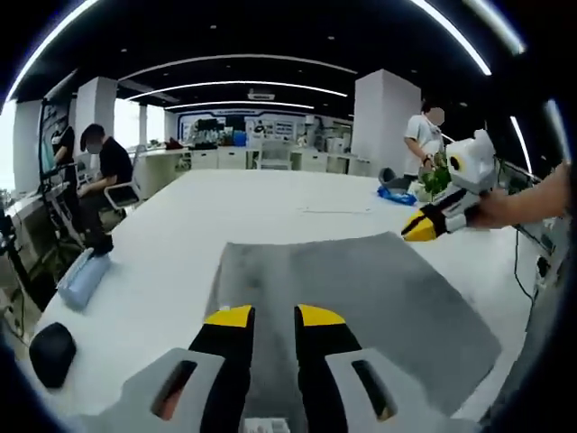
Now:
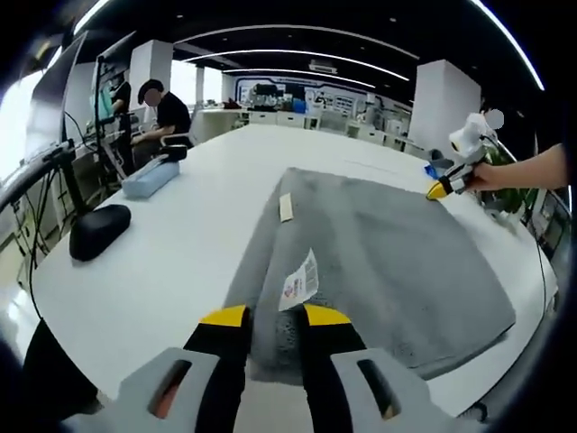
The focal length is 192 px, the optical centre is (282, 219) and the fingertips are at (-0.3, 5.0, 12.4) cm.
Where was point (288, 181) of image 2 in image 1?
[228, 271]
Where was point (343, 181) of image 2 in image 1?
[293, 253]
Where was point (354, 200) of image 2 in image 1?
[306, 276]
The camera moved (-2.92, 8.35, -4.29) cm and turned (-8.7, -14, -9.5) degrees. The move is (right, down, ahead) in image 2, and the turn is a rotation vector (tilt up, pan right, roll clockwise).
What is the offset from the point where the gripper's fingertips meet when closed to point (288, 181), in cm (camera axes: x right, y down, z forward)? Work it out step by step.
Same point in image 1: (228, 271)
Lens distortion: small
Corrected for the turn = (228, 271) rotated by (8.7, 14, 9.5) degrees = (272, 234)
Disparity in y = 234 - 181 = 53 px
Pixels from centre = 234 - 219 = 15 px
Depth = (focal length × move down - pixels from centre × move ahead) / disparity = (192 × 8.35 - 15 × (-4.29)) / 53 = (1603.2 - (-64.35)) / 53 = 1667.55 / 53 = 31.5 cm
Right of the camera ≈ 1.1 cm
Down from the camera ≈ -6.3 cm
Offset = (right, down, depth) - fingertips = (1.1, -6.3, 31.5) - (-0.3, 5.0, 12.4) = (1.4, -11.3, 19.1) cm
Would the fingertips close on that exact spot? no
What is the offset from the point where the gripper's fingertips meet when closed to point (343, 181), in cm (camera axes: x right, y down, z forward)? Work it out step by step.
Same point in image 1: (293, 253)
Lens distortion: small
Corrected for the turn = (293, 253) rotated by (8.7, 14, 9.5) degrees = (337, 230)
Disparity in y = 230 - 181 = 49 px
Pixels from centre = 230 - 219 = 11 px
Depth = (focal length × move down - pixels from centre × move ahead) / disparity = (192 × 8.35 - 11 × (-4.29)) / 49 = (1603.2 - (-47.19)) / 49 = 1650.39 / 49 = 33.7 cm
Right of the camera ≈ 11.4 cm
Down from the camera ≈ -7.0 cm
Offset = (right, down, depth) - fingertips = (11.4, -7.0, 33.7) - (-0.3, 5.0, 12.4) = (11.7, -12.0, 21.3) cm
Would the fingertips close on that exact spot? no
